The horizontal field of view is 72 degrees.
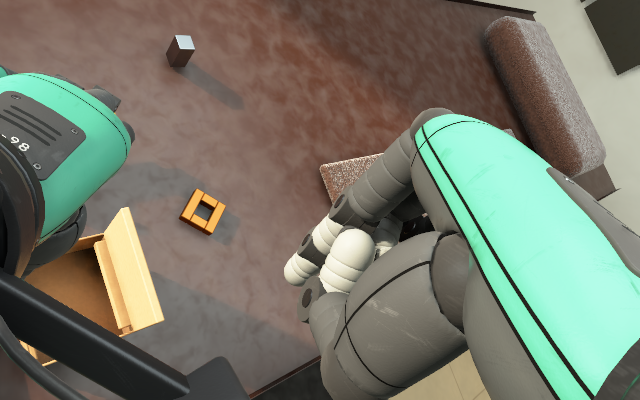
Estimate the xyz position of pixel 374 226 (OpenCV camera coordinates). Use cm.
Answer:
(2.1, 1.0, 16.5)

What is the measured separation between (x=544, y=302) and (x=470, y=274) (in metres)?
0.017

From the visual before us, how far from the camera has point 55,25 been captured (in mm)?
721

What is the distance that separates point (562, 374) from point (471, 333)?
20 millimetres

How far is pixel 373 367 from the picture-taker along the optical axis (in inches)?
4.26

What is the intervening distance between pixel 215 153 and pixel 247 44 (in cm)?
28.6

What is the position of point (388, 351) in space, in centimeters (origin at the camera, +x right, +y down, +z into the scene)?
(1.6, 3.6, 10.3)

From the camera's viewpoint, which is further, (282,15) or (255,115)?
(282,15)

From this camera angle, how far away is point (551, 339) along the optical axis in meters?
0.071

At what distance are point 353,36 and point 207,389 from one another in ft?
3.825

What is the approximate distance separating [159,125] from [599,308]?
785 millimetres

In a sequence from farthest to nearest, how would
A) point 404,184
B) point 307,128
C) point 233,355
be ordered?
point 307,128 → point 233,355 → point 404,184

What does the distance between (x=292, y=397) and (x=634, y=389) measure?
5.180 feet

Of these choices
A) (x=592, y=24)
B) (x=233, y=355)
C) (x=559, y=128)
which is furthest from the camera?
(x=592, y=24)

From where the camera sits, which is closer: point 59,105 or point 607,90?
point 59,105

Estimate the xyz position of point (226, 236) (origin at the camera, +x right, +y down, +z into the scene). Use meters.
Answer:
(-0.165, 0.064, 0.773)

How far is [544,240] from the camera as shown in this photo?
0.270 ft

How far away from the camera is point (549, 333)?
72 millimetres

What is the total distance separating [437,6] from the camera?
149.8 cm

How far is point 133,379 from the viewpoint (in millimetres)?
120

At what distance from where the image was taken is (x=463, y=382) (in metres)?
2.000

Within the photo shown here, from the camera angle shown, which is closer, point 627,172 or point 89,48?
point 89,48

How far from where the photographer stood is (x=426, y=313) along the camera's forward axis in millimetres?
96
